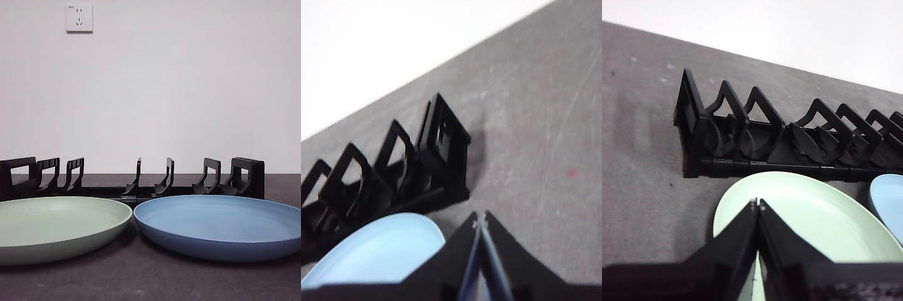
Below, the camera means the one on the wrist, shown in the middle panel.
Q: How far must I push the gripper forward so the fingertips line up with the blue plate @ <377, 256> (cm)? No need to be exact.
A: Roughly 16 centimetres ahead of the tips.
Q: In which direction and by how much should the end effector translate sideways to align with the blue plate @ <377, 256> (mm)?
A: Just about 104 millimetres to the left.
